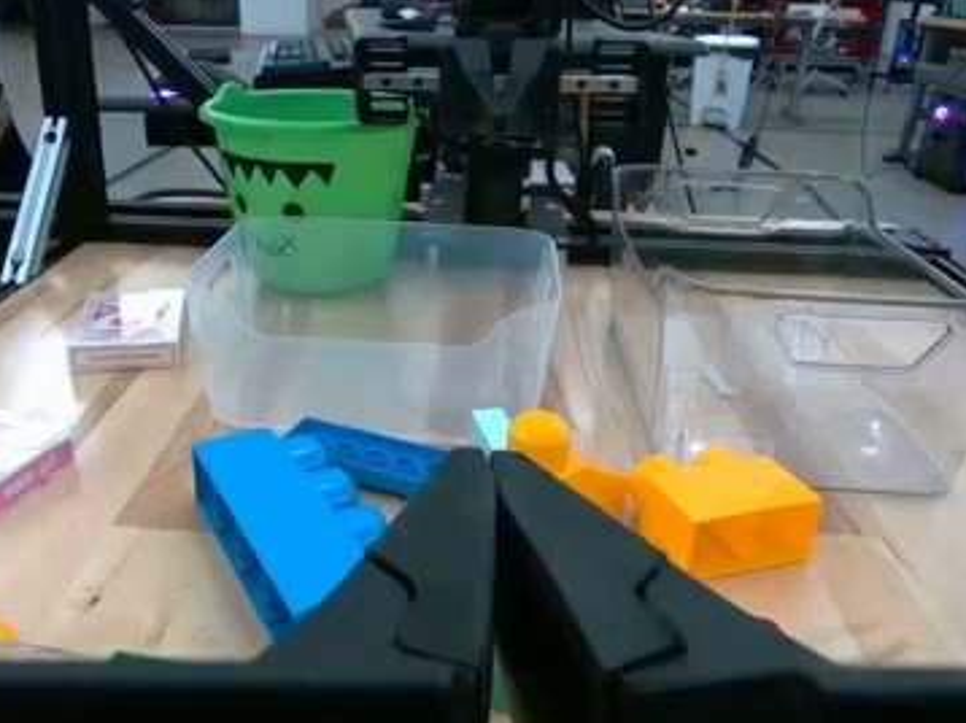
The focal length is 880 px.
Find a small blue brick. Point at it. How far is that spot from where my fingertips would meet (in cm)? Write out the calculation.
Where the fingertips would meet: pixel (491, 485), depth ≈ 10.9 cm
Small blue brick: pixel (290, 519), depth ≈ 35.0 cm
Forward = object depth − fingertip depth = 35.0 − 10.9 = 24.1 cm
Right of the fingertips ≈ -5.7 cm
Down from the fingertips ≈ 5.4 cm
Total distance = √(forward² + right² + down²) = √(24.1² + (-5.7)² + 5.4²) = 25.3 cm
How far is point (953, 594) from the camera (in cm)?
36.6
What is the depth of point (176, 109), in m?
0.755
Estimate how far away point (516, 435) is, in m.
0.382
